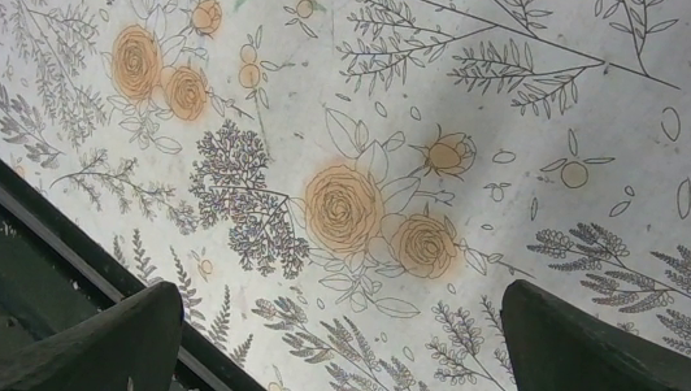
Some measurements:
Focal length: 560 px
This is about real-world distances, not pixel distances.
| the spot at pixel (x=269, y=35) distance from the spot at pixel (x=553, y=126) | 13.2 cm |
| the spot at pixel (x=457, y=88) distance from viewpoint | 21.7 cm |
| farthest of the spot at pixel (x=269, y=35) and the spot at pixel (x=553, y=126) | The spot at pixel (x=269, y=35) |
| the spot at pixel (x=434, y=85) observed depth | 22.1 cm |
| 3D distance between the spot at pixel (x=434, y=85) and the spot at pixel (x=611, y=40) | 6.3 cm |
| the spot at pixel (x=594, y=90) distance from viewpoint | 19.2 cm |
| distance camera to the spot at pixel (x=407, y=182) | 23.1 cm |
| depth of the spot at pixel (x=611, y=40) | 18.8 cm |
